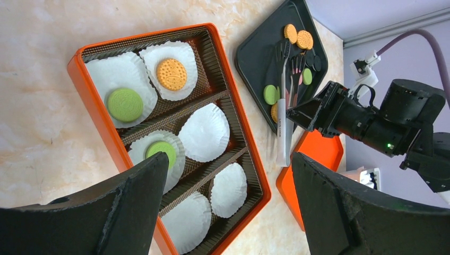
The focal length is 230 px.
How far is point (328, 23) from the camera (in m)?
0.750
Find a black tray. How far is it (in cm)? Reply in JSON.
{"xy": [253, 59], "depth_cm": 49.1}
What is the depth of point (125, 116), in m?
0.294
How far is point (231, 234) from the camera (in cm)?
36.5
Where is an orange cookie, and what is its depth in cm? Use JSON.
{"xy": [171, 70], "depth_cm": 34.0}
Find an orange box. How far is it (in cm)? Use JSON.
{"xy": [77, 70], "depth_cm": 23.3}
